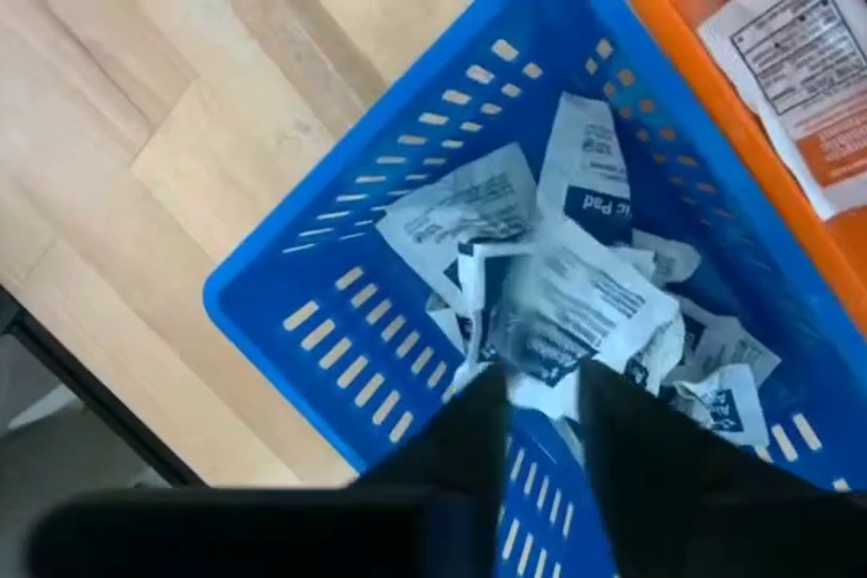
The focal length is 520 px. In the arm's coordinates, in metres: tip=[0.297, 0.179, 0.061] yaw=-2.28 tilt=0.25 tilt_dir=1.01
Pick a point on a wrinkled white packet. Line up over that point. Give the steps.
Wrinkled white packet: pixel (577, 305)
Going straight down, the gripper lands at: (557, 328)
Gap right in the picture ≈ 0.005 m
Gap up in the picture ≈ 0.005 m
Picture right, in the arm's axes = (cos(yaw), sin(yaw)) = (cos(-2.28), sin(-2.28)) = (-0.651, -0.759)
Picture up, in the arm's axes = (-sin(yaw), cos(yaw)) = (0.759, -0.651)
Move = gap right · picture right + gap up · picture up = 0.005 · (-0.651, -0.759) + 0.005 · (0.759, -0.651) = (0.001, -0.007) m
New position = tip + move = (0.297, 0.179) + (0.001, -0.007) = (0.298, 0.172) m
Distance to move = √(0.001² + (-0.007)²) = 0.007 m
Lined up already (within 0.02 m)? 0.007 < 0.02, so yes
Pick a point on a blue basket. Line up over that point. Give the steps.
Blue basket: pixel (360, 289)
Going straight down, the gripper lands at: (557, 328)
Gap right in the picture ≈ -0.064 m
Gap up in the picture ≈ -0.004 m
Picture right, in the arm's axes = (cos(yaw), sin(yaw)) = (cos(-2.28), sin(-2.28)) = (-0.651, -0.759)
Picture up, in the arm's axes = (-sin(yaw), cos(yaw)) = (0.759, -0.651)
Move = gap right · picture right + gap up · picture up = -0.064 · (-0.651, -0.759) + (-0.004) · (0.759, -0.651) = (0.039, 0.051) m
New position = tip + move = (0.297, 0.179) + (0.039, 0.051) = (0.336, 0.230) m
Distance to move = √(0.039² + 0.051²) = 0.064 m
Lined up already (within 0.02 m)? 0.064 ≥ 0.02, so no
